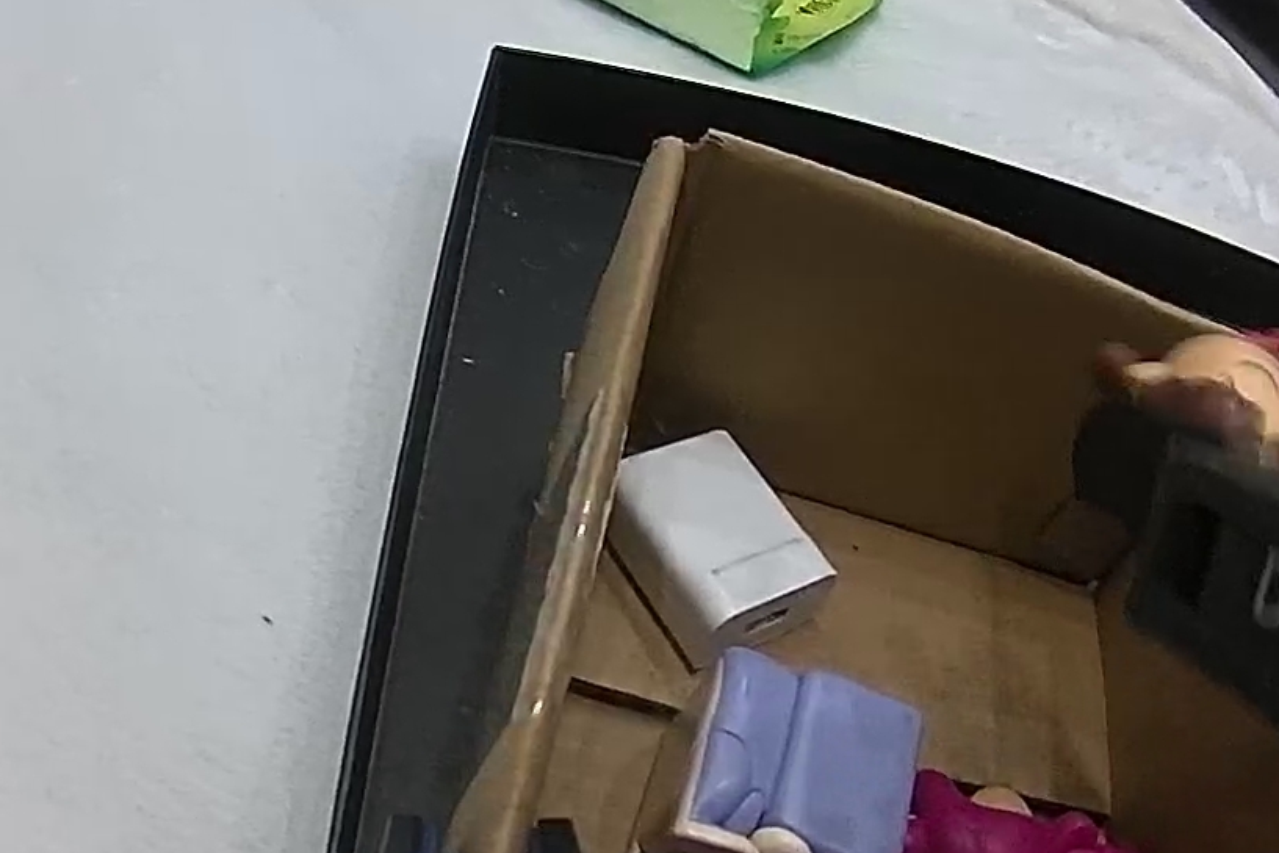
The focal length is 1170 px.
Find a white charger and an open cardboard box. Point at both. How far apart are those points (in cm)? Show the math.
White charger: pixel (725, 543), depth ≈ 25.1 cm
Open cardboard box: pixel (827, 340), depth ≈ 25.0 cm
Gap in the image plane ≈ 5.2 cm
Depth gap = 25.1 - 25.0 = 0.1 cm
Distance = √(gap in the image plane² + depth gap²) = √(5.2² + 0.1²) = 5.2 cm
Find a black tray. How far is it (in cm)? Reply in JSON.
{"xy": [482, 403], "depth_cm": 30.1}
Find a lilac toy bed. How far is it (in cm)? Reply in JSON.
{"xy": [811, 763], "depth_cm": 21.0}
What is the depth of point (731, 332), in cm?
25.5
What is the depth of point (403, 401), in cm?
30.6
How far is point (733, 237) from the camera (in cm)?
23.4
